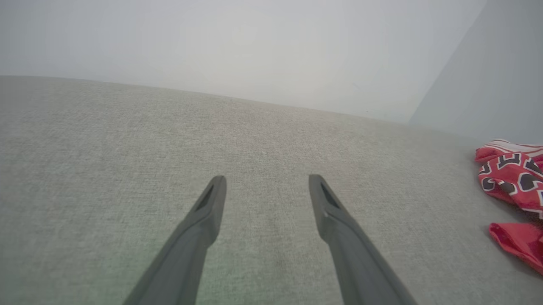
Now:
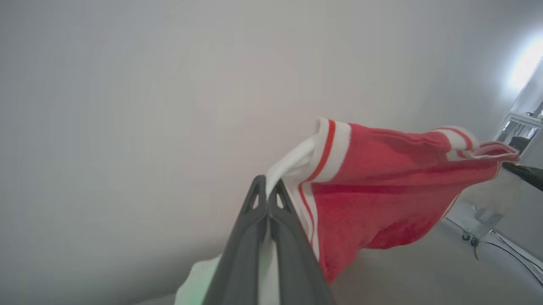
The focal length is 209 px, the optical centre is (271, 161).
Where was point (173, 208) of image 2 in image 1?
[231, 42]
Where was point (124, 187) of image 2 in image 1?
[198, 11]
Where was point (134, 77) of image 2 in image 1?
out of view
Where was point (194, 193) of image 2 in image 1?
[247, 30]
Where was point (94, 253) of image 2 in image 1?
[175, 73]
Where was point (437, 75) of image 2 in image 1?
out of view
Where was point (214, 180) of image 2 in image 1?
[264, 19]
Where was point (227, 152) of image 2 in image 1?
out of view
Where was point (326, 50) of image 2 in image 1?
out of view
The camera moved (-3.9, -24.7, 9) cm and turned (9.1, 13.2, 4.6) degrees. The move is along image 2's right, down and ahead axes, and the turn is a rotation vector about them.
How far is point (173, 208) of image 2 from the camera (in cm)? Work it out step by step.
Same point in image 1: (231, 42)
Lens distortion: small
Without the rotation = (231, 42) rotated by (-9.1, -13.2, -4.6) degrees = (174, 81)
Shift in y = 81 − 208 = -127 px
Pixels from centre = 81 − 161 = -80 px
Depth = (focal length × move down − pixels from centre × move ahead) ÷ shift = (209 × (-24.7) − (-80) × 9) ÷ (-127) = (-5162.3 − (-720)) ÷ (-127) = -4442.3 ÷ (-127) = 35.0 cm
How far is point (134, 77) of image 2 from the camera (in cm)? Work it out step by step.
Same point in image 1: out of view, so can't triangulate
Depth by eye ≈ 24.2 cm
